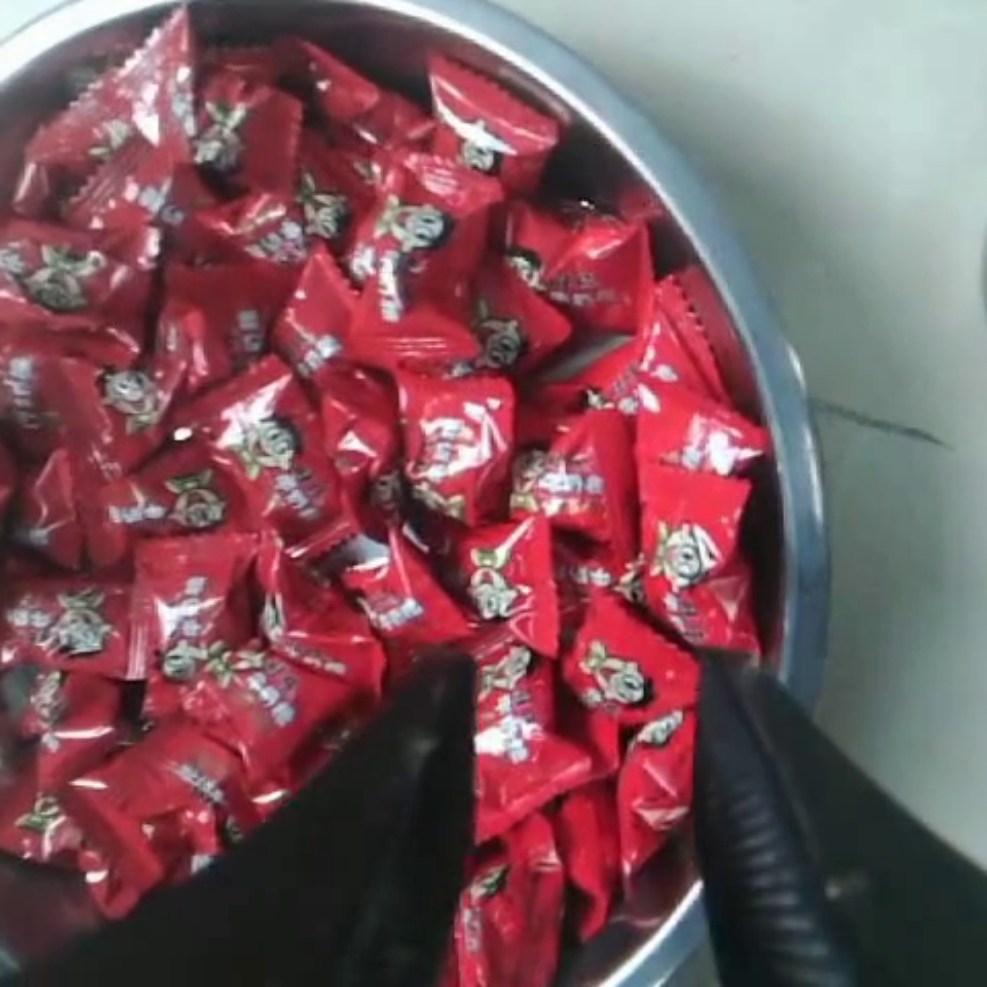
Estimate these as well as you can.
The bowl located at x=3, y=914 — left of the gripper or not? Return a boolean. True
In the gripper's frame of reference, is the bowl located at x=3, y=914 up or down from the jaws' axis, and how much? Down by 10.5 cm
